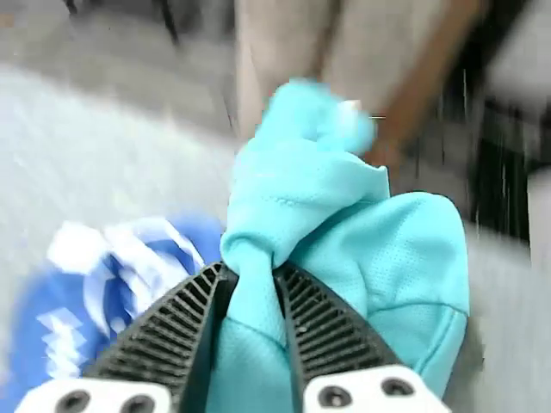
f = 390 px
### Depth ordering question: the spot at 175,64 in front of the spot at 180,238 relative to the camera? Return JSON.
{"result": false}

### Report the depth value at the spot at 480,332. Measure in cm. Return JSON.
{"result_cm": 32.1}

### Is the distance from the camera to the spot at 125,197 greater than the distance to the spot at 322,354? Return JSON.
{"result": true}

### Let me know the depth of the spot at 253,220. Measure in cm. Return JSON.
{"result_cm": 12.4}

